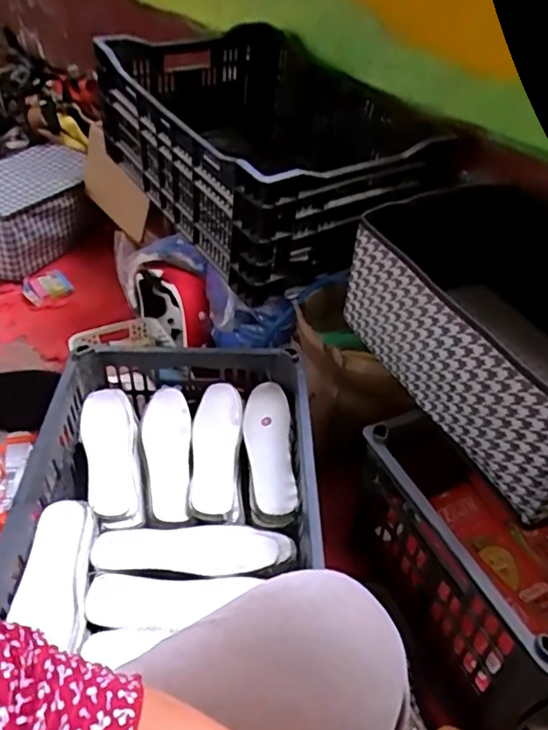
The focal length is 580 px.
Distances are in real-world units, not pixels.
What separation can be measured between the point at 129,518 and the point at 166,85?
868mm

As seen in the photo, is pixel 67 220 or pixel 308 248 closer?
pixel 308 248

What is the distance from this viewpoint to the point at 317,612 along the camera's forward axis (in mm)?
359

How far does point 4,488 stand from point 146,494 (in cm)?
32.5

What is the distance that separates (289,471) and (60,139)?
4.370 ft

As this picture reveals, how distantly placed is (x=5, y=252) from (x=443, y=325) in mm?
1180

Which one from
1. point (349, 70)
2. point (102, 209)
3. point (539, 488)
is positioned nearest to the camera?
point (539, 488)

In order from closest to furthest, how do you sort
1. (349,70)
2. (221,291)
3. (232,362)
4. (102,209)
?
(232,362) → (221,291) → (349,70) → (102,209)

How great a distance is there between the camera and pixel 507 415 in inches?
24.83

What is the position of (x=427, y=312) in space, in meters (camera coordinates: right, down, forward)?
(0.185, -0.064, 0.700)

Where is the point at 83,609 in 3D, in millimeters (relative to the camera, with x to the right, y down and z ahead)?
(-206, 265, 630)

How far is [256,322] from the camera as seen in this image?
1087 mm

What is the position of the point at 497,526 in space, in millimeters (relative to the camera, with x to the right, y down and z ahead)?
(338, 244, 880)

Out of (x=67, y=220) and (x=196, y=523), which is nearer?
(x=196, y=523)

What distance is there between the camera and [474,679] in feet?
2.302

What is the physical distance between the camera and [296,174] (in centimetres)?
80.8

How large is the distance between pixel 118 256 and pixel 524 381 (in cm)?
93.8

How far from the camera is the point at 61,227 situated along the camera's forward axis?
58.87 inches

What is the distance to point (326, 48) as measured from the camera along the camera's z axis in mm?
1207

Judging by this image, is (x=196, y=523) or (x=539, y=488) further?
(x=196, y=523)

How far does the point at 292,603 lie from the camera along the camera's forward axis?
0.367 meters

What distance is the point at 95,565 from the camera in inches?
27.01

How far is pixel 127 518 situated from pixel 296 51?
3.390 ft
